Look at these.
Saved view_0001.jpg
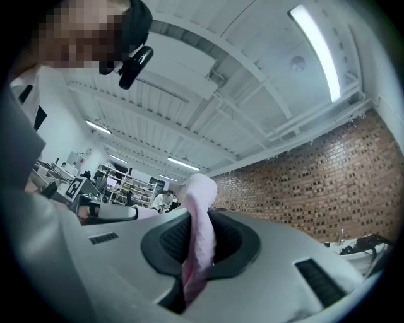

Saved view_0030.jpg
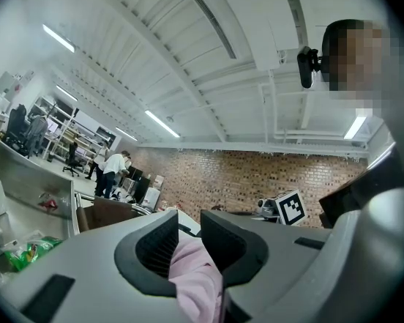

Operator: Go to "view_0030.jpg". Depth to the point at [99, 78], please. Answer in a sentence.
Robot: The camera sees the point at [99, 78] at a depth of 1.82 meters.
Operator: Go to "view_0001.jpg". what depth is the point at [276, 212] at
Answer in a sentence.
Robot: Looking through the camera, the point at [276, 212] is about 1.28 meters away.
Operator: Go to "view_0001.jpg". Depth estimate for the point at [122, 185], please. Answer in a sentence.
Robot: From where the picture was taken, the point at [122, 185] is about 4.10 meters away.
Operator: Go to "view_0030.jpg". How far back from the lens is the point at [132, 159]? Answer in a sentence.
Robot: The distance from the camera to the point at [132, 159] comes out to 5.63 meters.
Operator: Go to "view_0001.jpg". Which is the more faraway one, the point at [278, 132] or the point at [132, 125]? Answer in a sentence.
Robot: Comparing how far the point at [278, 132] and the point at [132, 125] are from the camera, the farther is the point at [132, 125].
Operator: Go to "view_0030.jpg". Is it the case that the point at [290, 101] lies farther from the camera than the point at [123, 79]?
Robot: No.
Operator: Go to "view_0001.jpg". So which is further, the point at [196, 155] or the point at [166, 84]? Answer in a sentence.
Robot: For the point at [196, 155] versus the point at [166, 84], the deeper object is the point at [196, 155].
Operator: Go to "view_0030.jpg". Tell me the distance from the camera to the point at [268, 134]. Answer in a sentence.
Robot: The distance between the lens and the point at [268, 134] is 2.38 meters.
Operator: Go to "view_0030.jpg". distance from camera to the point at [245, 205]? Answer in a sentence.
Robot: The point at [245, 205] has a depth from the camera of 2.11 meters.
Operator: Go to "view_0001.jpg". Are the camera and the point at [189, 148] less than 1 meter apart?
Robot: No.
